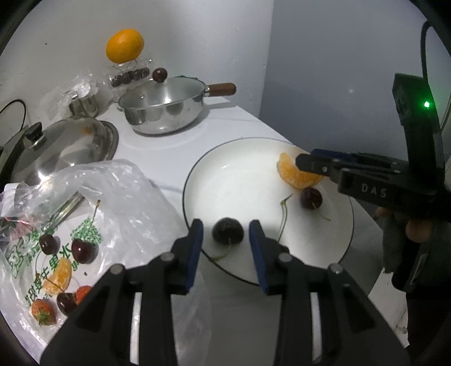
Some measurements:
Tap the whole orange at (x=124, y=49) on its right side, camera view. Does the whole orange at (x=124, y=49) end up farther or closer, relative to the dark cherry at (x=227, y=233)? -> farther
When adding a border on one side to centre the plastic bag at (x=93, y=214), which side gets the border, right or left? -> left
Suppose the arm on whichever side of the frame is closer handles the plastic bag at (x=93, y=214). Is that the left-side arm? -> yes
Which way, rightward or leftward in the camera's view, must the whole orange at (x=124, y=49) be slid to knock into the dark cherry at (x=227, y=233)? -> rightward
